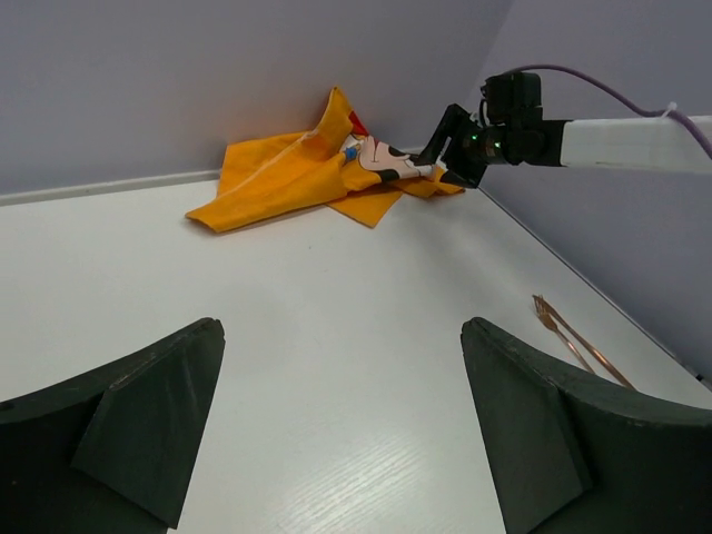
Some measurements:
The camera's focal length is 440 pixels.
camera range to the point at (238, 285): 56.4 cm
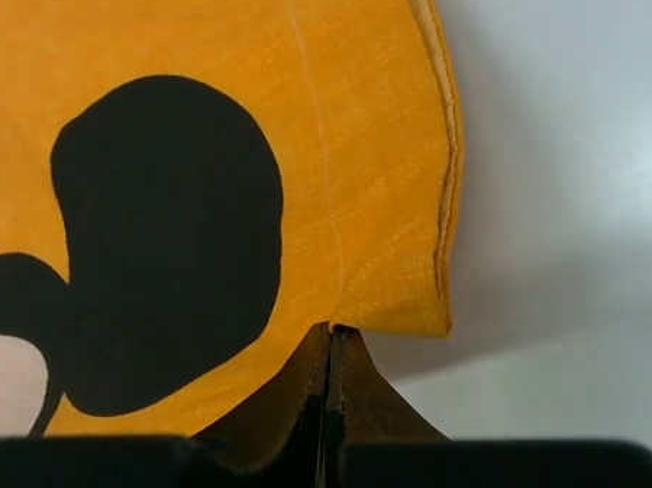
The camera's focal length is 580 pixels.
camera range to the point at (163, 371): 24.4 cm
